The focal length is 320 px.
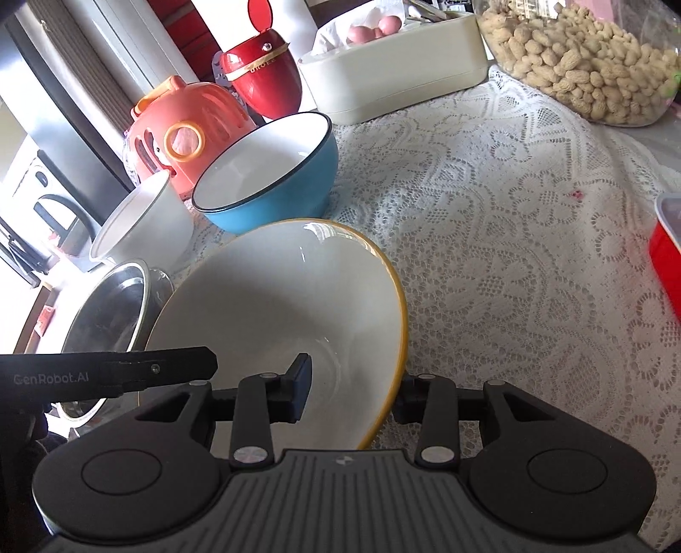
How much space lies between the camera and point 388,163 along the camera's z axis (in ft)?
0.964

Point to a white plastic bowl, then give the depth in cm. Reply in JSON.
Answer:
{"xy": [141, 221], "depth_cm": 27.5}

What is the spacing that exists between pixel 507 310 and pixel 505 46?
0.293 meters

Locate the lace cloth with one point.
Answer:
(510, 221)

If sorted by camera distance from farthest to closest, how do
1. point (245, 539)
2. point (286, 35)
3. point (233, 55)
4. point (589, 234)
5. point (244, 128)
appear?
1. point (286, 35)
2. point (233, 55)
3. point (244, 128)
4. point (589, 234)
5. point (245, 539)

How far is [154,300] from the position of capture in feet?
0.721

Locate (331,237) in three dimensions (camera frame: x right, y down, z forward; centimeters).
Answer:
(-0.6, -2.4, 15.0)

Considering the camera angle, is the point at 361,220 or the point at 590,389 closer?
the point at 590,389

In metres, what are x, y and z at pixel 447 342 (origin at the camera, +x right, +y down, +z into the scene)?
(0.060, 0.032, 0.177)

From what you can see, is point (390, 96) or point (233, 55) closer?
point (390, 96)

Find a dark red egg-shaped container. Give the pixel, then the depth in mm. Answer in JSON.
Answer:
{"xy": [259, 72], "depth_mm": 922}

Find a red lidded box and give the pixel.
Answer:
(668, 255)

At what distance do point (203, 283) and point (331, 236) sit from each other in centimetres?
8.4

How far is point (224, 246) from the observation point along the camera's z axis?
17.3 cm

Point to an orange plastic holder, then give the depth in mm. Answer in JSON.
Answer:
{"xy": [178, 132], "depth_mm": 347}

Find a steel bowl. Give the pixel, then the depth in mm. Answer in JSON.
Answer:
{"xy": [106, 314], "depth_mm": 282}

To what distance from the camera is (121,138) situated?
3.531 ft

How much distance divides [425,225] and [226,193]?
19.3cm

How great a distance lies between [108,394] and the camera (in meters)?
0.104

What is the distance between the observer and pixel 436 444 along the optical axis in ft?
0.197

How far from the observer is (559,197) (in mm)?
199

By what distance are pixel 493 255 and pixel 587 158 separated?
0.454ft

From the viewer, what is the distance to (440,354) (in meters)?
0.175
